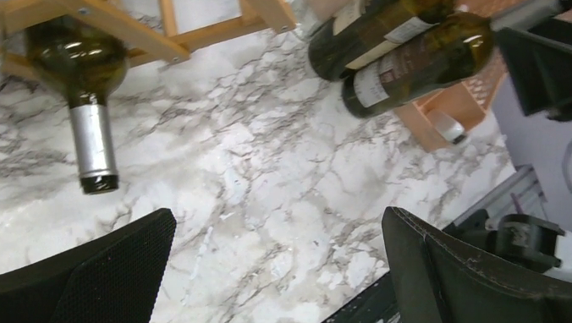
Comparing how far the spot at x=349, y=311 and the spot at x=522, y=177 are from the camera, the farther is the spot at x=522, y=177.
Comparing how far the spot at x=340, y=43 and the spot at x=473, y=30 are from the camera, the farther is the spot at x=340, y=43.
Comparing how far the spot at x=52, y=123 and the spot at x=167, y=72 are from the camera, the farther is the spot at x=167, y=72.
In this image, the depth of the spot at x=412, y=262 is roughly five inches.
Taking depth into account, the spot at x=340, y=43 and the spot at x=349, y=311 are fourteen inches apart.
